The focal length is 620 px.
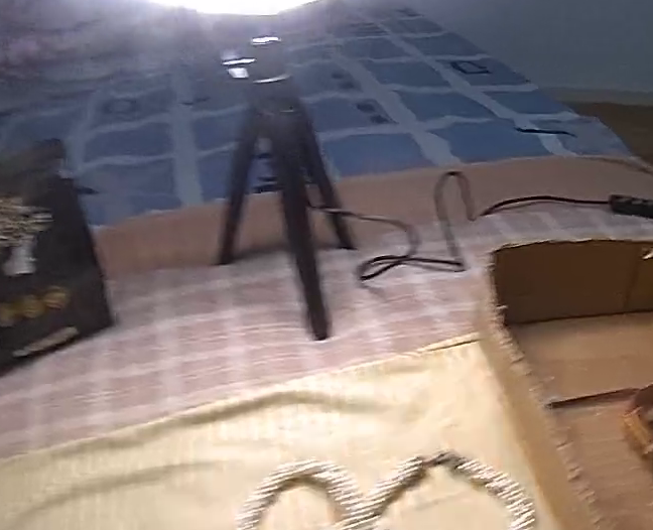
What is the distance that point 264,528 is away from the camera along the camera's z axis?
0.296 m

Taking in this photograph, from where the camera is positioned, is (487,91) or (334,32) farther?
(334,32)

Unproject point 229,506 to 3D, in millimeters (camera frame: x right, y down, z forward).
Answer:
(-54, 124, 308)

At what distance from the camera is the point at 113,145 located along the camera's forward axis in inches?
30.97

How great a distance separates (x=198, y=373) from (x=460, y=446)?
0.575ft

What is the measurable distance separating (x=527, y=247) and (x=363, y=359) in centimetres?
12.8

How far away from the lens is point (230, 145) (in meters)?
0.764

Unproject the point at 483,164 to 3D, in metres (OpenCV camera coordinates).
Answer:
(0.160, -0.109, 0.636)

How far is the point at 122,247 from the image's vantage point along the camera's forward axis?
0.537 meters

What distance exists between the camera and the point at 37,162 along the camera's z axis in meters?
0.379

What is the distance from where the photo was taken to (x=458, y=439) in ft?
1.100

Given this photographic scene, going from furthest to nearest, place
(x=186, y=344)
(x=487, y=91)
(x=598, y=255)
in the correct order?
(x=487, y=91)
(x=186, y=344)
(x=598, y=255)

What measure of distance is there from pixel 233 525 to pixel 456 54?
3.338 ft

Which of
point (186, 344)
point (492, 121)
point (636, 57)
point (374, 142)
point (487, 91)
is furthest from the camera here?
point (636, 57)

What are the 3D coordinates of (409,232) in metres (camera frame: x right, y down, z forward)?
(0.070, -0.029, 0.529)

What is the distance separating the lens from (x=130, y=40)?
1.030 metres

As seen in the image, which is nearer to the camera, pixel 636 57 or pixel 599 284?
pixel 599 284

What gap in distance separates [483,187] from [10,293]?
429 millimetres

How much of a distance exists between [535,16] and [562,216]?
1382 mm

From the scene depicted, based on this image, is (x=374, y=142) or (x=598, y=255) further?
(x=374, y=142)

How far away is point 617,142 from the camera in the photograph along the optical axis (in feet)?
2.449

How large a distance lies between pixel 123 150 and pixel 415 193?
39.5 cm

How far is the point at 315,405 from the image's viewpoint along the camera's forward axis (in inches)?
14.19
